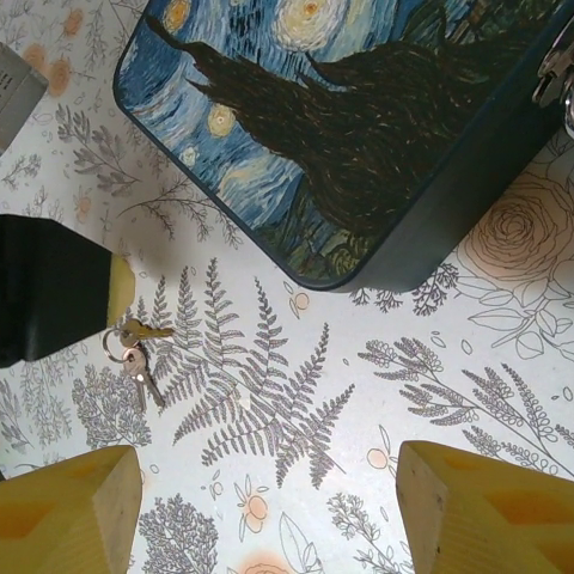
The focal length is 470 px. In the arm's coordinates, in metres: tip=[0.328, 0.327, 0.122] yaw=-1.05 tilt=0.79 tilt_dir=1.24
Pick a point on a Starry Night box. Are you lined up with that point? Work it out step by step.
Starry Night box: at (356, 130)
Going straight down, the gripper lands at: (419, 403)
Gap right in the picture ≈ 0.011 m (as if seen from straight overhead; perspective puts the point's pixel left of the landing spot)
Gap up in the picture ≈ 0.079 m
Picture right, in the arm's axes = (cos(yaw), sin(yaw)) = (cos(-1.05), sin(-1.05)) = (0.498, -0.867)
Picture up, in the arm's axes = (-sin(yaw), cos(yaw)) = (0.867, 0.498)
Move = gap right × picture right + gap up × picture up = 0.011 × (0.498, -0.867) + 0.079 × (0.867, 0.498) = (0.074, 0.030) m
Goal = tip + move = (0.328, 0.327) + (0.074, 0.030) = (0.402, 0.357) m
Length of the move = √(0.074² + 0.030²) = 0.080 m
Lined up (within 0.02 m)? 0.080 ≥ 0.02, so no
